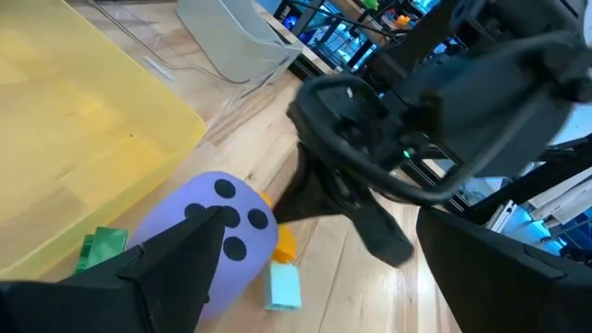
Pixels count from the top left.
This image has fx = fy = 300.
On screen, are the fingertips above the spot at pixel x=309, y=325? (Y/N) Y
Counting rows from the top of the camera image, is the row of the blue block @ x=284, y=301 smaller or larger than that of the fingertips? larger
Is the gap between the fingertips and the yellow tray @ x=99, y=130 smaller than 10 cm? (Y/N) N
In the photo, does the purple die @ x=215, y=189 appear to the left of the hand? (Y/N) Y
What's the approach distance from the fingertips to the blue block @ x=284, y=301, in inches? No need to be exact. around 4 in
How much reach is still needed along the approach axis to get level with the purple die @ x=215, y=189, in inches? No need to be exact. around 4 in
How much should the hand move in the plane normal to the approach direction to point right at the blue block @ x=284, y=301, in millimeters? 23 mm left; 146 mm down
